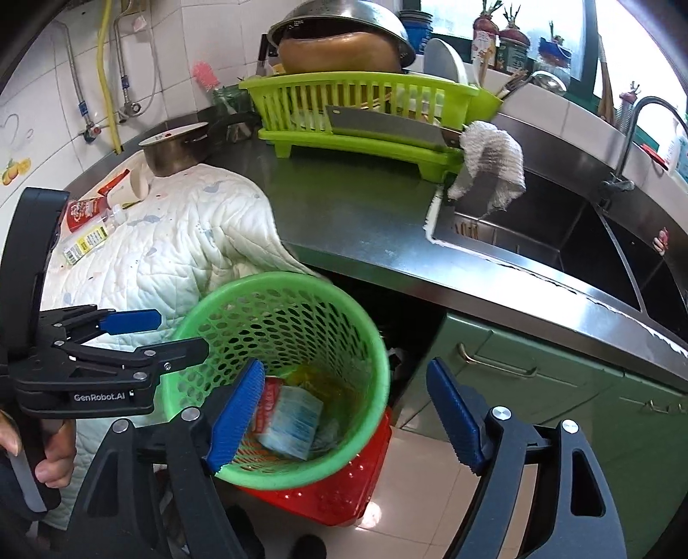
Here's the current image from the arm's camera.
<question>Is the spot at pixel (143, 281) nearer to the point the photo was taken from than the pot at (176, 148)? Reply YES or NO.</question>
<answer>YES</answer>
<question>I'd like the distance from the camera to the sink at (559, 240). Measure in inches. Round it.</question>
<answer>~21 inches</answer>
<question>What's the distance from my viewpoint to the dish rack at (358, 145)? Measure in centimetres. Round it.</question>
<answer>~38 centimetres</answer>
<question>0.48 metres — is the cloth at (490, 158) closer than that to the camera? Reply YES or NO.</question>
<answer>YES</answer>
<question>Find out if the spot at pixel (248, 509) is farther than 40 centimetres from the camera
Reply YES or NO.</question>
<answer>YES</answer>
